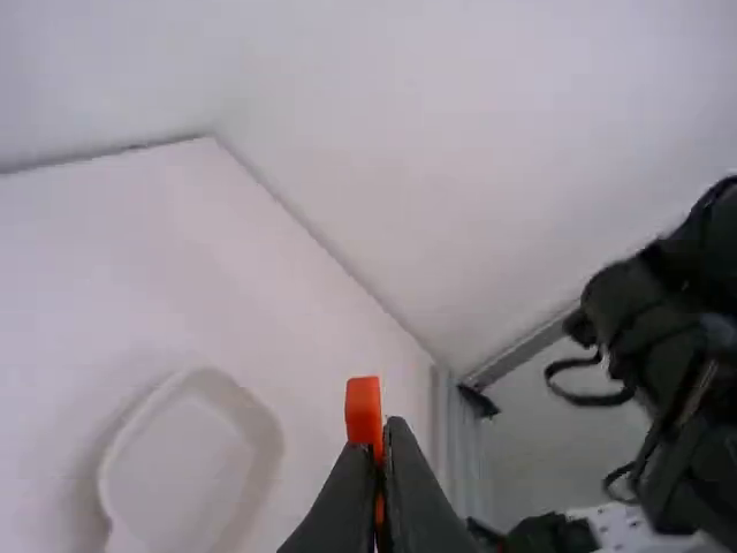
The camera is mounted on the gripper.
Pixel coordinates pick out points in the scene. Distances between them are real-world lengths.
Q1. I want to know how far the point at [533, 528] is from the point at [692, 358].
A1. 37.5 cm

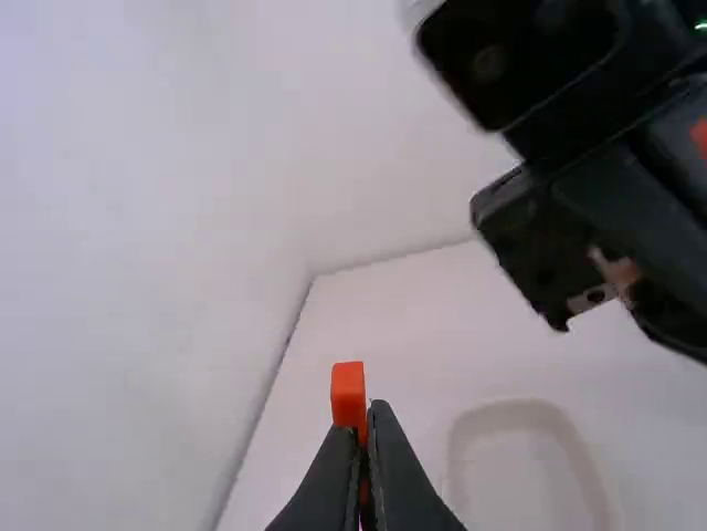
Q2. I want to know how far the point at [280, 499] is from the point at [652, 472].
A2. 39.5 cm

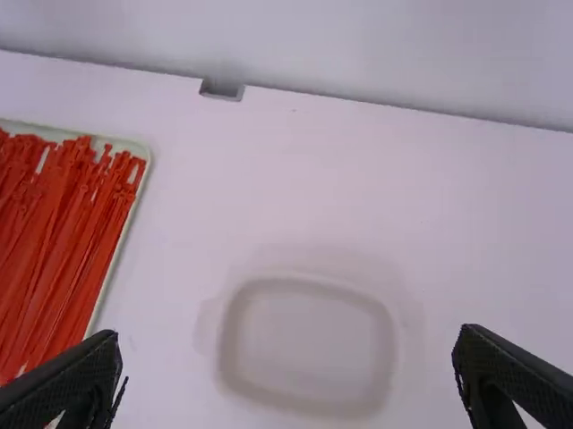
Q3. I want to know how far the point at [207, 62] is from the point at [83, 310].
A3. 37.7 cm

